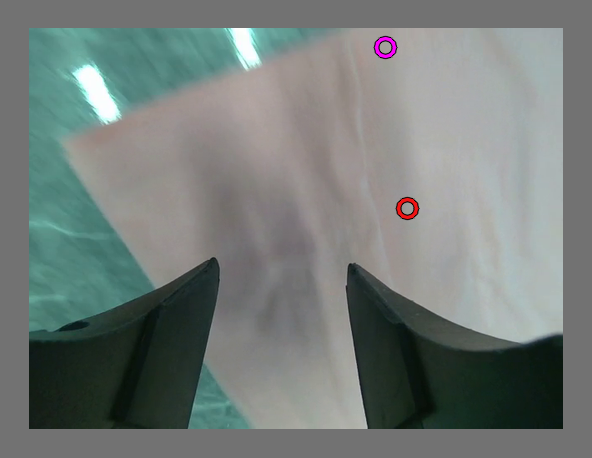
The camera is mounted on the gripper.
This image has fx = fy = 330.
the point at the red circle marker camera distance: 8.2in.
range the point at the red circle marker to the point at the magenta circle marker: 3.7in.
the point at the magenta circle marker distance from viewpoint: 6.8in.
